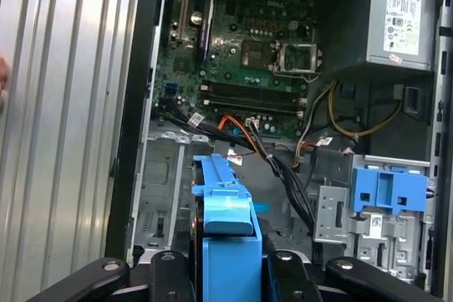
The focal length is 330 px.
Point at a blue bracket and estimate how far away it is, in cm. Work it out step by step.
Pixel: (396, 191)
Opposite edges: (388, 210), (391, 168)
Span in the image = √((391 - 388)² + (210 - 168)²) = 42 px
True span ≈ 4.5 cm
Depth = focal length × true span / span in the image = 330 × 4.5 / 42 = 35.4 cm
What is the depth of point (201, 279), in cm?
11.4
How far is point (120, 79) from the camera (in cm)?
50.6
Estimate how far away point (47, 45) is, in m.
0.500
